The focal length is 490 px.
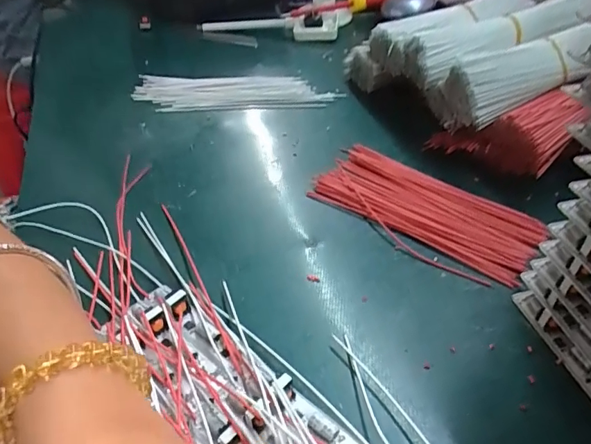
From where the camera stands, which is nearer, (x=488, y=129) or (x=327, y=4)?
(x=488, y=129)

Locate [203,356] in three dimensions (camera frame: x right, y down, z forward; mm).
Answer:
(-46, 68, 247)

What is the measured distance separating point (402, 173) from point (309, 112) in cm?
10.4

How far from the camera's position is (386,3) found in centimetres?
48.7

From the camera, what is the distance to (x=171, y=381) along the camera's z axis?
0.766 ft

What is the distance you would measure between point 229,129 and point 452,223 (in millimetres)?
195

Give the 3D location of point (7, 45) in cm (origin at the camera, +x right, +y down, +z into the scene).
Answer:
(-64.4, -39.5, 110.2)

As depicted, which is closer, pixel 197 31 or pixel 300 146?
pixel 300 146

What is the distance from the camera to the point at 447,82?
0.33 metres

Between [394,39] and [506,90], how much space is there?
3.67 inches

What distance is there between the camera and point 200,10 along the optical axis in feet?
1.56

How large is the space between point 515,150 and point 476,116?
35mm

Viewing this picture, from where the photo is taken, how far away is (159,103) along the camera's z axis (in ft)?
1.45

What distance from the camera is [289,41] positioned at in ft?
1.59

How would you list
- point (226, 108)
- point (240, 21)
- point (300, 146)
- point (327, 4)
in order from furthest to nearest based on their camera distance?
point (240, 21) → point (327, 4) → point (226, 108) → point (300, 146)

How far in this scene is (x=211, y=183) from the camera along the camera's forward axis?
1.147 ft

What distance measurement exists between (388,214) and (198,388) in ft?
0.53

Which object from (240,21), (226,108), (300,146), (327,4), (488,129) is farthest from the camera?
(240,21)

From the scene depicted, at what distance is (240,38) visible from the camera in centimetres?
53.9

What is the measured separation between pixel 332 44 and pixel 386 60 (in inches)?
4.33

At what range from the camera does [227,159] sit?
0.37m

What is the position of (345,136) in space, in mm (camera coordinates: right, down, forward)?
(39, -66, 380)

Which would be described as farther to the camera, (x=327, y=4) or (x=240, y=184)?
(x=327, y=4)
